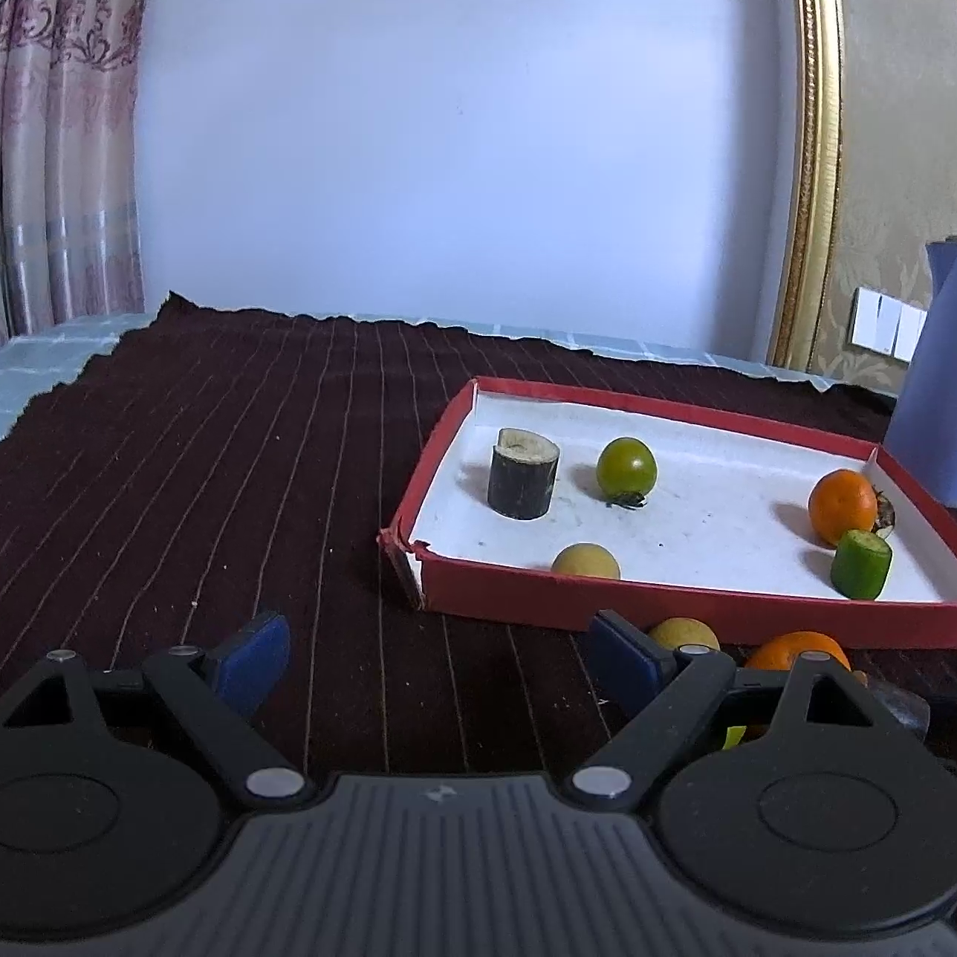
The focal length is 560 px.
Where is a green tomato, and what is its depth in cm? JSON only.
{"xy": [628, 472], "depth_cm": 28.2}
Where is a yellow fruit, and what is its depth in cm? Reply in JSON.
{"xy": [579, 559], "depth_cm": 20.8}
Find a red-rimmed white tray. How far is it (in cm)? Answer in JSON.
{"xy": [719, 546], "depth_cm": 26.0}
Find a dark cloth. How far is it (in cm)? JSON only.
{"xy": [220, 469], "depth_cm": 30.5}
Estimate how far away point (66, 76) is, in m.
0.651
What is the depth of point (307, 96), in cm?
78.6
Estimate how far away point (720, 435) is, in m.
0.342
